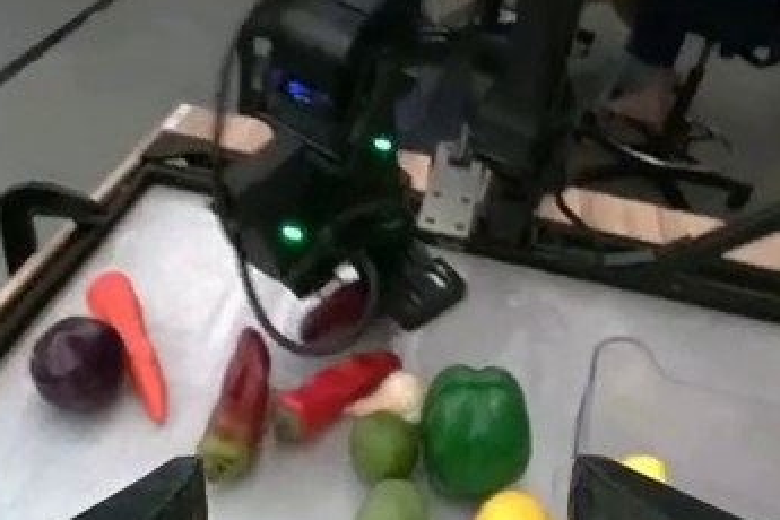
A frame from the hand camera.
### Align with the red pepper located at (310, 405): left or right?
Left.

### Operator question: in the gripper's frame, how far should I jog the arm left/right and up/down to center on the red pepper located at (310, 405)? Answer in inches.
0.8 in left / 5.8 in down.

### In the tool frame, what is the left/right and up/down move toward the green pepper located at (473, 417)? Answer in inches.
3.4 in right / 5.3 in down.

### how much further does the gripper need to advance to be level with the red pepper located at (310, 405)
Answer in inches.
Approx. 15.0 in.

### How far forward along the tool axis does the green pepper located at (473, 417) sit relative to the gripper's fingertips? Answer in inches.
Approx. 13.1 in.

